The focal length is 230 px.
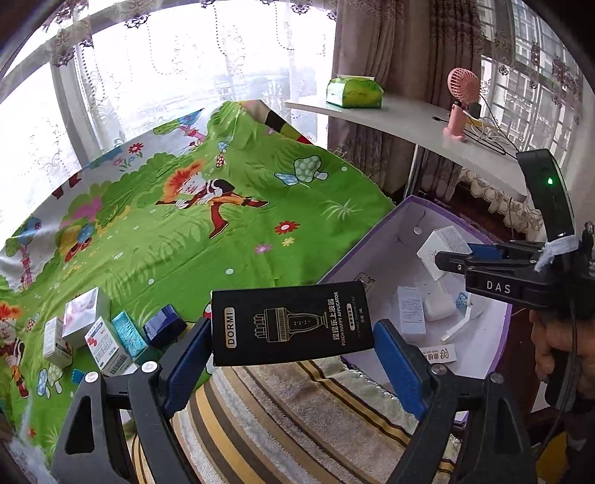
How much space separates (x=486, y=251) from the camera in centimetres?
17.6

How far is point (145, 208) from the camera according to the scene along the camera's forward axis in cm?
41.3

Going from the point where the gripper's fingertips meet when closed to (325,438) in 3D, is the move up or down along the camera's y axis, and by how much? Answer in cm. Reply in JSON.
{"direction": "down", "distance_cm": 7.5}

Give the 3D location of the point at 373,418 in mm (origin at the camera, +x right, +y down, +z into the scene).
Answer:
(54, 108, 120)

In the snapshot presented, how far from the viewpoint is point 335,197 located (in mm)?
375

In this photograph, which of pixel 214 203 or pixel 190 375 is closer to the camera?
pixel 190 375

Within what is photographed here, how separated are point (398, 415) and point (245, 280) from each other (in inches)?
8.81

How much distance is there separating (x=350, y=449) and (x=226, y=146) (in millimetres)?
507

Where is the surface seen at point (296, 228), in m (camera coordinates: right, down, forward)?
(0.005, -0.042, 0.332)

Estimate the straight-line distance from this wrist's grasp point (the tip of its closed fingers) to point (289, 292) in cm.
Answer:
2.6

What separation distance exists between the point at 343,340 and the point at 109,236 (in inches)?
19.66

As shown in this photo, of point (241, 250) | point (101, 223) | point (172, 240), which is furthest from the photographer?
point (101, 223)

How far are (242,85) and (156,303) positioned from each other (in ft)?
2.259

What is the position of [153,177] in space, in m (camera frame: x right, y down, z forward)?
(-0.338, -0.192, 0.454)

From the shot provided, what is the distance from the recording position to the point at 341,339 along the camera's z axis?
4.04 inches

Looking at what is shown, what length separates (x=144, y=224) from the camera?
382 mm

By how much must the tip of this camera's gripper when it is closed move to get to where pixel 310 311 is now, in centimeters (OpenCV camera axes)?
(0.8, -0.9, -2.2)

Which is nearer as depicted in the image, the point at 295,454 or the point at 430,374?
the point at 430,374

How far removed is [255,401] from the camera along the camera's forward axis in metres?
0.134

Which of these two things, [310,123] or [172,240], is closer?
[172,240]

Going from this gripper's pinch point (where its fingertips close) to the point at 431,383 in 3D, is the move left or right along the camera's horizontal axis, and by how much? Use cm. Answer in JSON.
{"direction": "right", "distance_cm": 4.8}

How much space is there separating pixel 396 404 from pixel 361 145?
1092 mm

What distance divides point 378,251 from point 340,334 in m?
0.319

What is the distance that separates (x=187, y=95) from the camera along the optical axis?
50.5 cm

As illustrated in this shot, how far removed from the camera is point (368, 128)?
36.30 inches

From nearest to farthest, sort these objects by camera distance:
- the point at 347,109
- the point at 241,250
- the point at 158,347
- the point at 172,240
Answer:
the point at 158,347
the point at 241,250
the point at 172,240
the point at 347,109

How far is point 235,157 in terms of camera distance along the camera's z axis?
0.413 m
